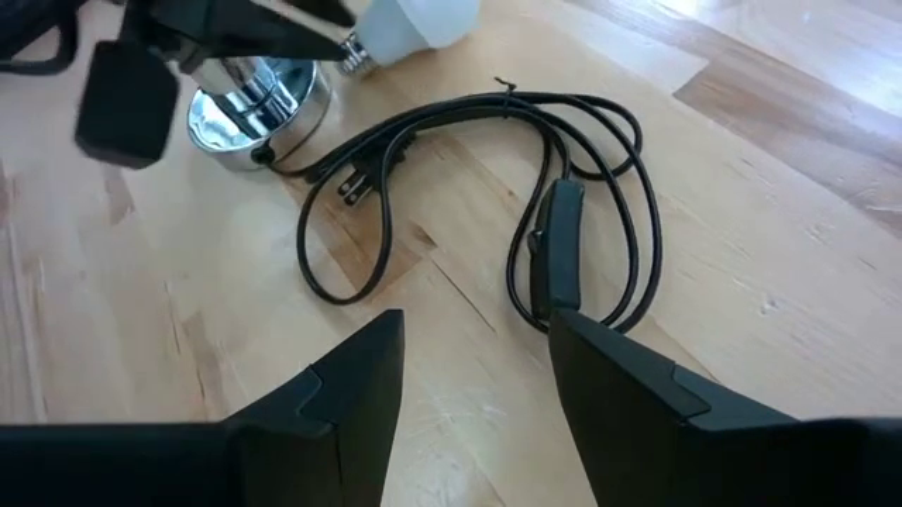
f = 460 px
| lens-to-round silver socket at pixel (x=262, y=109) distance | 27.5 cm |
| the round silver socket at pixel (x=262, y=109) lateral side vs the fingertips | left |
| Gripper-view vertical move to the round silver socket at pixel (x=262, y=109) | up |
